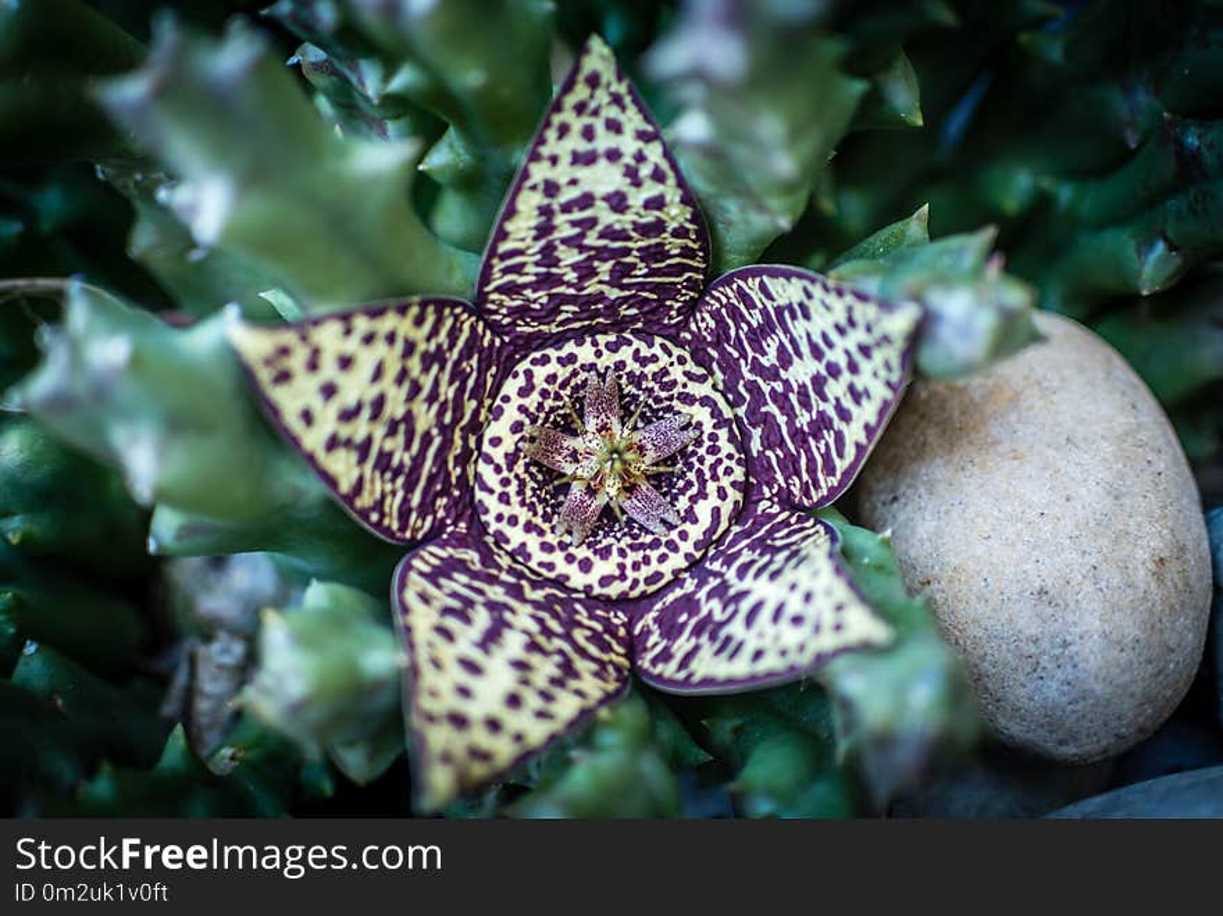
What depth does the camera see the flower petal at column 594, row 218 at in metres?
0.149 metres

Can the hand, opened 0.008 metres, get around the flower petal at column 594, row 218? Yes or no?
no

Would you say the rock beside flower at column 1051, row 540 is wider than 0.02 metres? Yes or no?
yes

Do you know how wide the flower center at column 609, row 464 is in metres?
0.025 metres

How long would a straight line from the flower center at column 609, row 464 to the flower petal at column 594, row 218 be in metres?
0.026 metres

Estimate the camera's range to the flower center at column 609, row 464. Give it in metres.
0.162 metres

